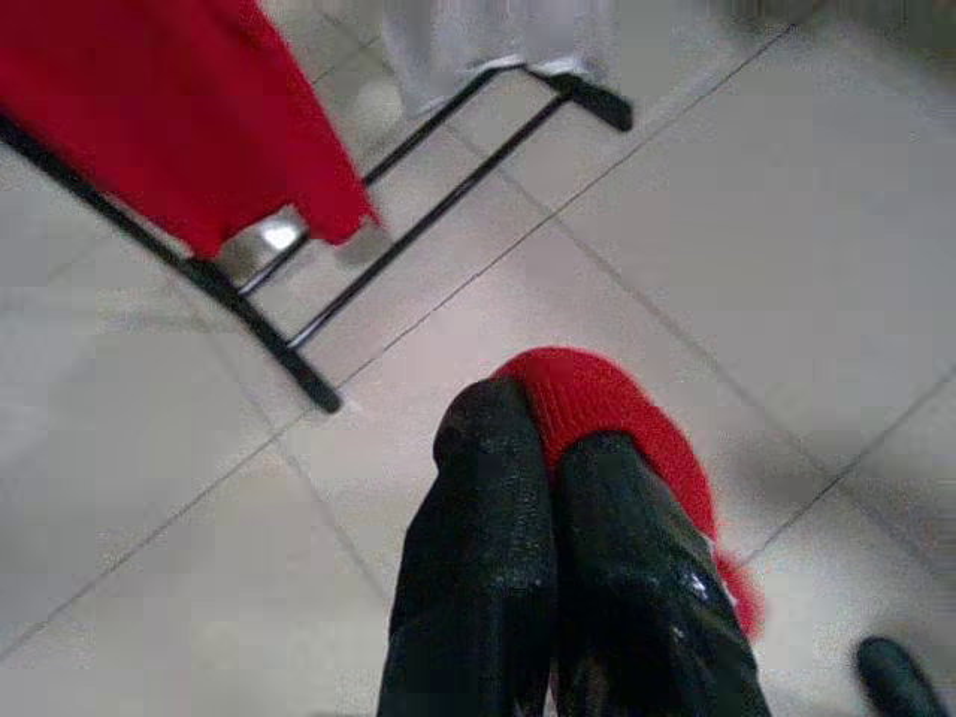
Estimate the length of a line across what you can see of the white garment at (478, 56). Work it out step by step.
True size ≈ 35.5 cm
Endpoints: (390, 56), (610, 56)
Apparent size = 610 − 390 = 220 px
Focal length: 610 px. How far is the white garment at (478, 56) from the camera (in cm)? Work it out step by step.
Depth = focal length × true size / apparent size = 610 × 35.5 / 220 = 98.4 cm
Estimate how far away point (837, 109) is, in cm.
94.1
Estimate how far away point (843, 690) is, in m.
0.702
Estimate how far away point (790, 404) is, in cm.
82.2
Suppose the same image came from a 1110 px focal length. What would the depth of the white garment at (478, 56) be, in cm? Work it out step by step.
Depth = focal length × true size / apparent size = 1110 × 35.5 / 220 = 179.1 cm
